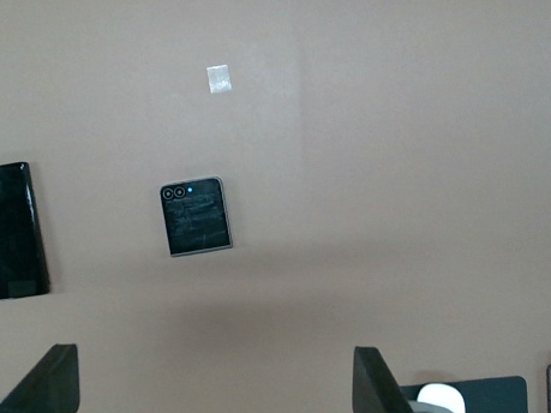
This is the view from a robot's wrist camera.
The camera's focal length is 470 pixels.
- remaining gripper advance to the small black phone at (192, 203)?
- 38cm
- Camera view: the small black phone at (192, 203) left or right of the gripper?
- left
